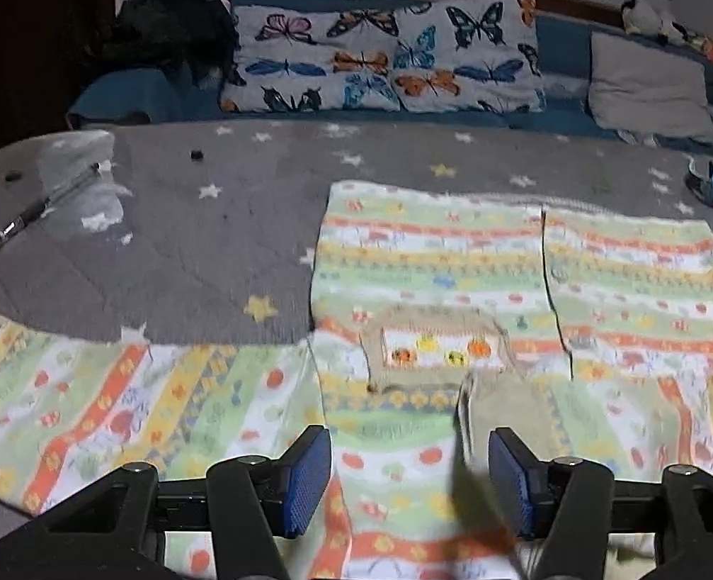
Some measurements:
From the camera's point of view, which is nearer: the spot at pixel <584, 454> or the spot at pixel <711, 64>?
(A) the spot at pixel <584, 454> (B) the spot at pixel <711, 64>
A
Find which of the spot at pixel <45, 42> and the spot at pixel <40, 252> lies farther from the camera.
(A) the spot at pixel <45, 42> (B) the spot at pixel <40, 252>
A
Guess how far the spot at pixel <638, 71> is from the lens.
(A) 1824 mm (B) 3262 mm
A
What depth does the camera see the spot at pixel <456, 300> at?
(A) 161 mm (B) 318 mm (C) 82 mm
B
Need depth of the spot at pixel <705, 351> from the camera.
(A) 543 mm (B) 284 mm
B
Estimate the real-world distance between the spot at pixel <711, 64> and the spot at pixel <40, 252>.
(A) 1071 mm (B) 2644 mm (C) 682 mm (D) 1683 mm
B
